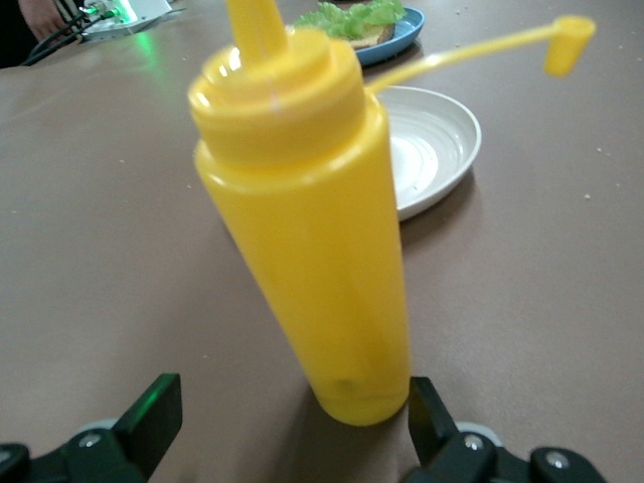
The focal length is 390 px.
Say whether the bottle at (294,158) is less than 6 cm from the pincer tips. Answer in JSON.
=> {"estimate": false}
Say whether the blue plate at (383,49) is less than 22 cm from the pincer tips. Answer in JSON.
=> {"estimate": false}
